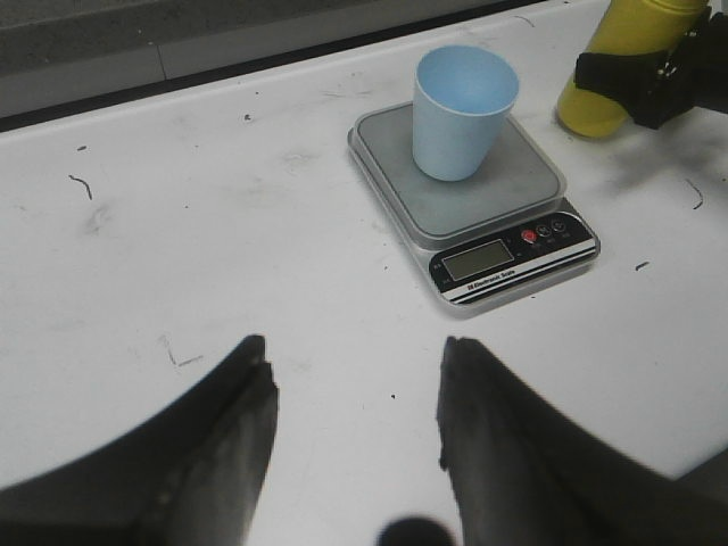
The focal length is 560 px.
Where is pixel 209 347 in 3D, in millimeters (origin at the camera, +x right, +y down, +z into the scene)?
(-110, 71, 397)

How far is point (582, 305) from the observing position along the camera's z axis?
0.437 metres

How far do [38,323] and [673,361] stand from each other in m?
0.461

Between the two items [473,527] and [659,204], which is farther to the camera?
[659,204]

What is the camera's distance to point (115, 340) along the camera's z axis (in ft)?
1.298

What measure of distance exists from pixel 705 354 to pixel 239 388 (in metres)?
0.430

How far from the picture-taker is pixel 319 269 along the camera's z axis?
440 mm

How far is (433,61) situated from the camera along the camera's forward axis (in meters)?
0.415

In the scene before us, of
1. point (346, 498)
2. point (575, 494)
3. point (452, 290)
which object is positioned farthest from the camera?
point (452, 290)

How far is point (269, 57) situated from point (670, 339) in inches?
17.75

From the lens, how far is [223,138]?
0.515 meters

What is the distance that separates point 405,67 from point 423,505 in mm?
428

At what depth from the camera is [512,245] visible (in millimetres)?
439

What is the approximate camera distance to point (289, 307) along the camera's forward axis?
0.419 meters

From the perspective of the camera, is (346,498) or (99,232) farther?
(99,232)

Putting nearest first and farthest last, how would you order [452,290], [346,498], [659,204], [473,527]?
[473,527]
[346,498]
[452,290]
[659,204]

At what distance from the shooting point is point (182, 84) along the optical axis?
21.78 inches

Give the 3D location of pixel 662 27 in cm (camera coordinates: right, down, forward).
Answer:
(22.9, -16.9, 43.2)

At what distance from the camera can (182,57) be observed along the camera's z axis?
52.9cm

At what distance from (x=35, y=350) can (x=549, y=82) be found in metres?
0.531

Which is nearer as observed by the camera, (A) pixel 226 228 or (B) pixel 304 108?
(A) pixel 226 228

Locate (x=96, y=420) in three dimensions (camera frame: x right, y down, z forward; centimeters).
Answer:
(-17.4, 11.2, 36.4)

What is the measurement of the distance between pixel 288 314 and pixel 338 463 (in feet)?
0.370
